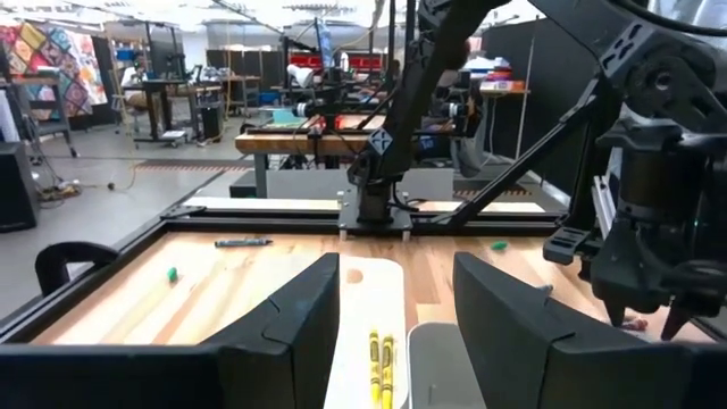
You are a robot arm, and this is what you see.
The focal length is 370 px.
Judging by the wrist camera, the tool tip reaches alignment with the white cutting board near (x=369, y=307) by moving down.
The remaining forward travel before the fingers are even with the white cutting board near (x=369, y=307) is 23.7 cm.
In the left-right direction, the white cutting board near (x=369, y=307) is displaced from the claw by 0.7 cm to the left.
